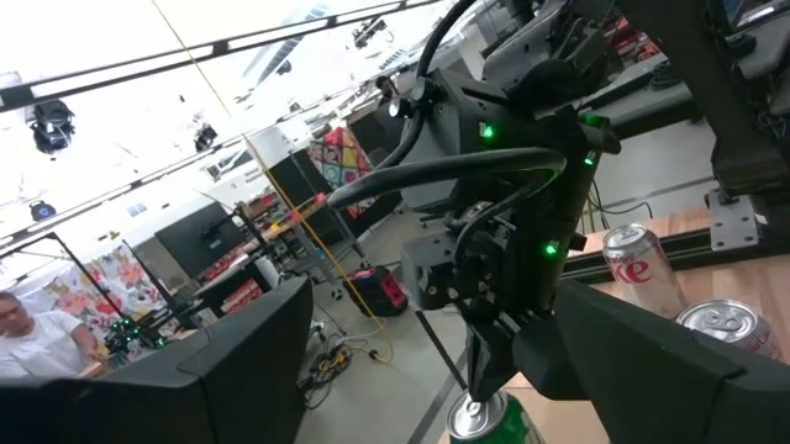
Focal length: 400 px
(1) Seen from the camera, is the motion right or left when the hand shifts sideways from where the dark-labelled can @ (x=722, y=318) is to where the green Sprite can @ (x=491, y=421) is?
Solution: Left
(2) Between the dark-labelled can @ (x=722, y=318) and the image centre, which has the larger pixel x-coordinate, the centre or the object?
Solution: The object
